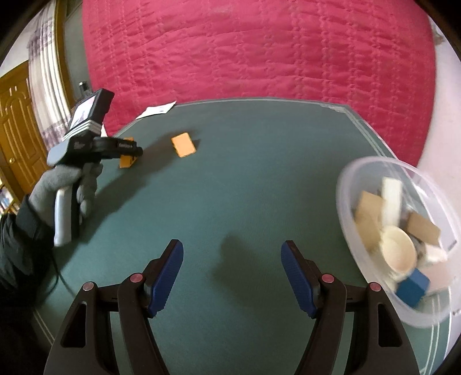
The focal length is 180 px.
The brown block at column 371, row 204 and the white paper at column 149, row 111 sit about 737 mm from each other.
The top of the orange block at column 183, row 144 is 27 mm above the table.
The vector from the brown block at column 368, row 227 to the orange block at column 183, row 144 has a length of 296 mm.
